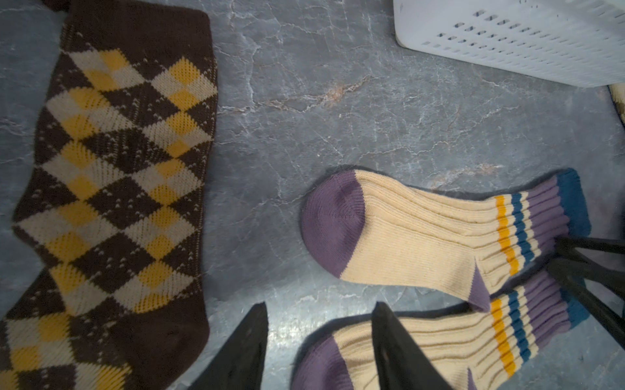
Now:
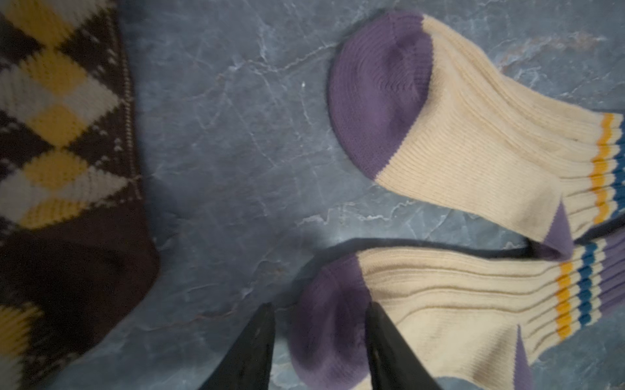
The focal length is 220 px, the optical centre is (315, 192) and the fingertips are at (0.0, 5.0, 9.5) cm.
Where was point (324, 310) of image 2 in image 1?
[313, 381]
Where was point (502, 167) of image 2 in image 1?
[429, 249]
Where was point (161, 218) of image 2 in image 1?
[208, 301]
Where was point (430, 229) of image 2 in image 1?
[391, 303]
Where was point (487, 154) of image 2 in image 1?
[416, 243]
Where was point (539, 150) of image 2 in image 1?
[452, 234]
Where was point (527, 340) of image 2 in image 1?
[480, 380]
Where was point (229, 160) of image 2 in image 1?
[254, 260]
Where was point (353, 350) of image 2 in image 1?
out of view
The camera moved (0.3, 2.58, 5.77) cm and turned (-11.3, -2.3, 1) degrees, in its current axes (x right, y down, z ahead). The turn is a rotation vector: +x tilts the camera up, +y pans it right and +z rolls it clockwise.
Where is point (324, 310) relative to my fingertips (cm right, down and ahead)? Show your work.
Same point in image 1: (313, 381)
Lens distortion: small
Corrected for the turn = (313, 381) rotated by (11.3, 2.3, -1) degrees = (324, 316)
Shift in y = 316 - 310 = 6 px, too small to triangulate
Depth ~ 10.1 cm
Right of the camera ~ 0.4 cm
Down from the camera ~ 5.1 cm
Offset = (right, down, depth) - fingertips = (0.4, 5.1, 10.1) - (0.0, 5.0, 9.5) = (0.4, 0.1, 0.6) cm
Between the fingers? yes
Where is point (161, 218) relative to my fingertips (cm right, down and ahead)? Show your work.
Same point in image 1: (208, 301)
Lens distortion: small
Corrected for the turn = (208, 301) rotated by (11.3, 2.3, -1) degrees = (227, 251)
Shift in x = 227 - 161 = 66 px
Pixels from centre = 227 - 315 = -88 px
Depth = (focal length * move right - pixels from centre * move ahead) / shift = (220 * 0.3 - (-88) * 5.77) / 66 = (66 - (-507.76)) / 66 = 573.76 / 66 = 8.7 cm
Right of the camera = (x - centre x) * depth / focal length = (161 - 315) * 8.7 / 220 = -6.1 cm
Down from the camera = (y - centre y) * depth / focal length = (218 - 192) * 8.7 / 220 = 1.0 cm
Offset = (right, down, depth) - fingertips = (-6.1, 1.0, 8.7) - (0.0, 5.0, 9.5) = (-6.1, -4.0, -0.8) cm
Between the fingers? no
